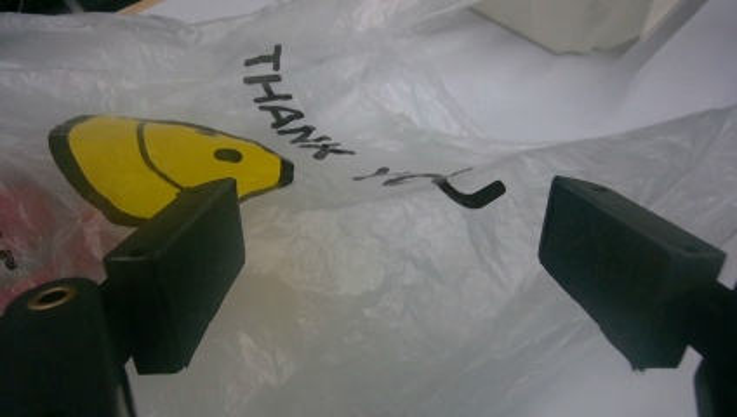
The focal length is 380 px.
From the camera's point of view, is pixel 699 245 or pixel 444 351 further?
pixel 444 351

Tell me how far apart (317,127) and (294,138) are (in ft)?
0.062

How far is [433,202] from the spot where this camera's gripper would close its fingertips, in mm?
130

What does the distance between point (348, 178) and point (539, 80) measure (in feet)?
0.606

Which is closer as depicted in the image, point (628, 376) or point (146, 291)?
point (146, 291)

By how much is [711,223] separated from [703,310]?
23.2 cm

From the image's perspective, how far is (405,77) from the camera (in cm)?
30.6

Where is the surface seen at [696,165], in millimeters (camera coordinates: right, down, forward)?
(228, -30, 260)

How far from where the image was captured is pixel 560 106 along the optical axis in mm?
291

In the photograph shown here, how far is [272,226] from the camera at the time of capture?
226mm

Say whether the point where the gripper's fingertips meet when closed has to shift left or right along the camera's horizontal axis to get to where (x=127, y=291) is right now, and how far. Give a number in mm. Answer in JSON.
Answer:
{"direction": "left", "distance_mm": 53}

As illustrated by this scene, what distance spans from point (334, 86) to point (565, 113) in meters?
0.180

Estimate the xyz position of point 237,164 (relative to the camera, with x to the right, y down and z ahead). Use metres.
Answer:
(-0.067, -0.023, 0.192)

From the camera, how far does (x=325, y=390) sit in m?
0.185

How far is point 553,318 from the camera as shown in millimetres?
205

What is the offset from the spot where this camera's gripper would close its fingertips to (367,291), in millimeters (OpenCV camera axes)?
(-10, 43, 97)

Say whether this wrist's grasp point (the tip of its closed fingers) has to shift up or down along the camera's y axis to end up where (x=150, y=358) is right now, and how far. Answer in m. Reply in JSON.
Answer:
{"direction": "down", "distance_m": 0.026}

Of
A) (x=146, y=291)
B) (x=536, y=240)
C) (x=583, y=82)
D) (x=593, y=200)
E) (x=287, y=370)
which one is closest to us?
(x=146, y=291)

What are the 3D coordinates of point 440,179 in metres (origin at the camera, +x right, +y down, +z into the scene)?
(0.047, -0.019, 0.248)

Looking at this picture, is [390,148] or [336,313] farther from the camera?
[390,148]

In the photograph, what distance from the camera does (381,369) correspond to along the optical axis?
189mm

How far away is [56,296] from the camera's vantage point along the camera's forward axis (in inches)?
2.55

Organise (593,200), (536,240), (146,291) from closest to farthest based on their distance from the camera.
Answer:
(146,291), (593,200), (536,240)

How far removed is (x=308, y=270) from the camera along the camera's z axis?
0.702ft

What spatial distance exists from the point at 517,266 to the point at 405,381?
9.1 cm

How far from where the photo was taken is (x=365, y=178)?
0.246 m

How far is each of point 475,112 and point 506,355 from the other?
0.576ft
